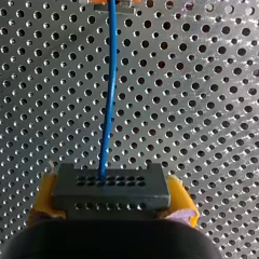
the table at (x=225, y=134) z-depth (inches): 15.1
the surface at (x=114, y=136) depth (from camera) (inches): 15.6
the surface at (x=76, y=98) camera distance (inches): 15.1
